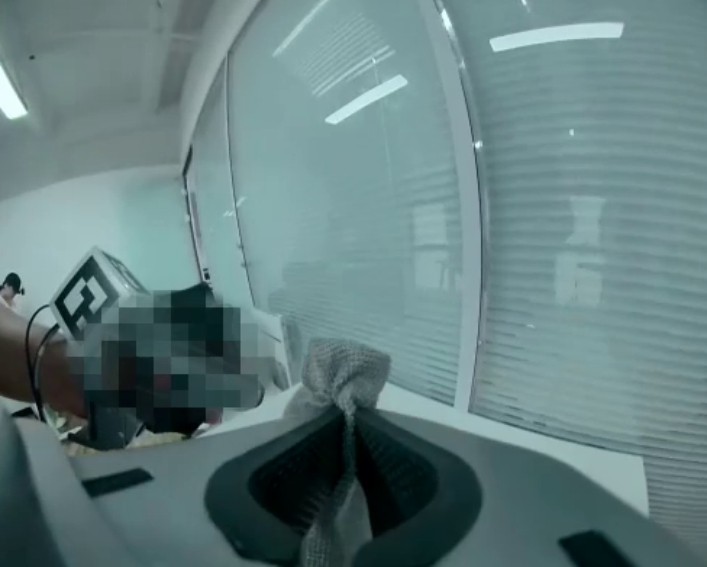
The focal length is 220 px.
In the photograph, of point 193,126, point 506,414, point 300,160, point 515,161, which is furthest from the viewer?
point 193,126

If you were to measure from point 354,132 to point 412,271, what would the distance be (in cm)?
35.1

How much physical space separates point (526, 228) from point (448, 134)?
207 mm

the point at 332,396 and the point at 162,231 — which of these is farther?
the point at 162,231

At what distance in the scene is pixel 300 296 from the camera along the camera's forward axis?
2.528 feet

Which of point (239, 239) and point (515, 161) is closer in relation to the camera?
point (515, 161)

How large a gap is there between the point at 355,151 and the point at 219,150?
106.9 cm

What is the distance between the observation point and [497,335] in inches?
13.70

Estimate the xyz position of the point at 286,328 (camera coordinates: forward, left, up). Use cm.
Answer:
(88.9, 28.5, -18.8)

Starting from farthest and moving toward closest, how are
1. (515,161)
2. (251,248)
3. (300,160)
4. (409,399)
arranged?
(251,248), (300,160), (409,399), (515,161)

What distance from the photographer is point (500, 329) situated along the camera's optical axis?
343 mm

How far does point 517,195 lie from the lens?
11.08 inches

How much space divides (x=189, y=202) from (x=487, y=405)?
3199 mm

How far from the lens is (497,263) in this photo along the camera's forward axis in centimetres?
32.7

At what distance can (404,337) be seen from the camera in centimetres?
50.4

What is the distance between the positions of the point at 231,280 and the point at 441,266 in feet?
4.30

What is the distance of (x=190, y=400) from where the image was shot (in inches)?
5.15

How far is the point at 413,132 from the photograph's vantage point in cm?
37.0

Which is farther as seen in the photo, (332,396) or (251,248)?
(251,248)

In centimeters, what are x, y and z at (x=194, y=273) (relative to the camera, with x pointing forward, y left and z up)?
(235.6, 194.8, 14.4)

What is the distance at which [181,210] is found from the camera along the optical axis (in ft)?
7.20

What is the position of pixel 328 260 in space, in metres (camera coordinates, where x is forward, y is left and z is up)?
(0.626, 0.073, 0.067)

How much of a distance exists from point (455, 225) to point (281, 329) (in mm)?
762
